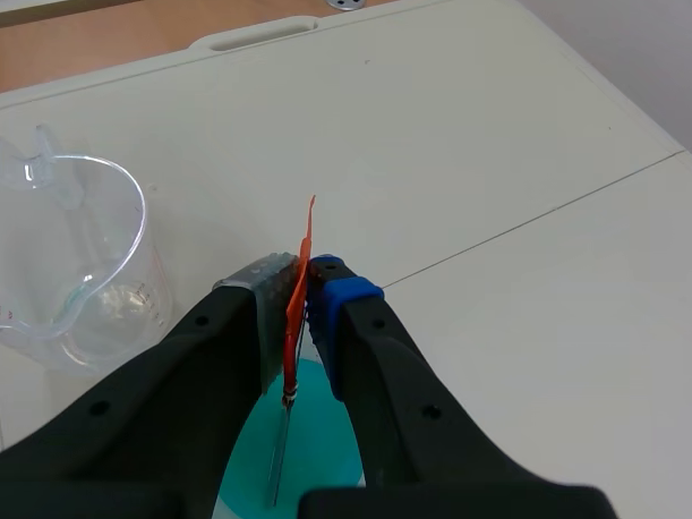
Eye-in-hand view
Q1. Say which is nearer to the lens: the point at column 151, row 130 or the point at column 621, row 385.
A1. the point at column 621, row 385

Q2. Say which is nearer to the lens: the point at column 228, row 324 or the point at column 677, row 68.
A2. the point at column 228, row 324

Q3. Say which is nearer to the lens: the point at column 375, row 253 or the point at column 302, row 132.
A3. the point at column 375, row 253

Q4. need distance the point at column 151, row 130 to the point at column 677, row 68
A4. 538 millimeters

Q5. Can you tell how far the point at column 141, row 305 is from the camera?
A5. 254 millimeters

